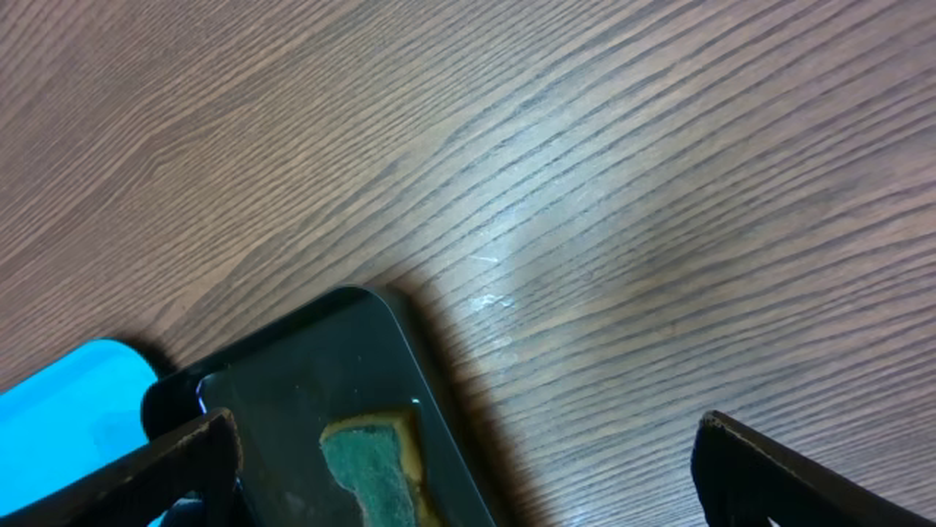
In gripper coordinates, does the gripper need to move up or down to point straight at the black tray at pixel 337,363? down
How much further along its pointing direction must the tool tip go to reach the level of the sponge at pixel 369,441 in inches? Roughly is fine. 5
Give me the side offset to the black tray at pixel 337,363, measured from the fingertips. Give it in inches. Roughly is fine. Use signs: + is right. -3
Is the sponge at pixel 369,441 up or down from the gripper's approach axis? down
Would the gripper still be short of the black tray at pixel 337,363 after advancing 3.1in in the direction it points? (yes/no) Yes.
